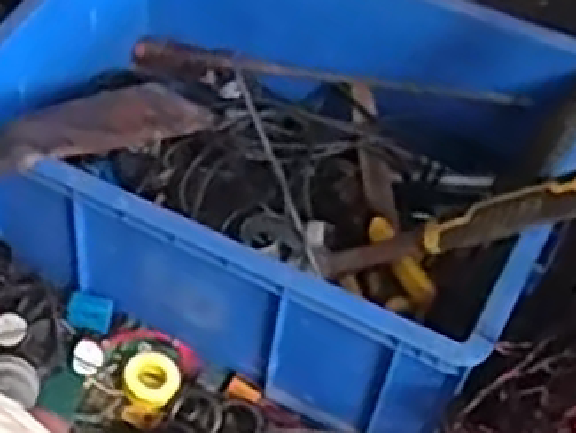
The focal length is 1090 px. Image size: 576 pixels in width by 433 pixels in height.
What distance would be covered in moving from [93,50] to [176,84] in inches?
3.69

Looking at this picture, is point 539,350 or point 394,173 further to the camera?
point 394,173

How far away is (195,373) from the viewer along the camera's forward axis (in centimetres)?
92.4

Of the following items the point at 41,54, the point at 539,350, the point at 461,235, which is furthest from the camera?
the point at 41,54

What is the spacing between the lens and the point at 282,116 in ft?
3.504

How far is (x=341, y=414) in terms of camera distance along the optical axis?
35.65 inches

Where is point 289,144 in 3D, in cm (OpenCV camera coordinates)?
(0.0, -6.6, 103.8)

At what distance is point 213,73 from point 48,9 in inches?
7.88

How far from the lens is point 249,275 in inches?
32.05

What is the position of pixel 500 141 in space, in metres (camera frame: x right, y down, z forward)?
(0.189, -0.066, 1.031)

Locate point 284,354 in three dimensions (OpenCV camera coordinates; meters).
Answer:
(-0.003, 0.112, 0.893)

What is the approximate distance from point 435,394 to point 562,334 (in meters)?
0.106

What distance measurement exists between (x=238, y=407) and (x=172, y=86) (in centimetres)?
36.8

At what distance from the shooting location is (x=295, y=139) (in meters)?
1.041

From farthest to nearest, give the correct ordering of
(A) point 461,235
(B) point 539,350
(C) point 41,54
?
(C) point 41,54 > (A) point 461,235 > (B) point 539,350

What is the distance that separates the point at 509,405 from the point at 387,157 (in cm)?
32.8

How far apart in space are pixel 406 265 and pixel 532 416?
0.193 metres

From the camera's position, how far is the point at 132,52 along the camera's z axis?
3.737 ft

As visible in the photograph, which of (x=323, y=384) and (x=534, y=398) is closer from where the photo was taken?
(x=534, y=398)

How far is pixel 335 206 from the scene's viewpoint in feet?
3.319

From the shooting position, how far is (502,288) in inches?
31.90

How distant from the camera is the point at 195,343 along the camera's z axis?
3.074 ft

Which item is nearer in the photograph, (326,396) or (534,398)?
(534,398)
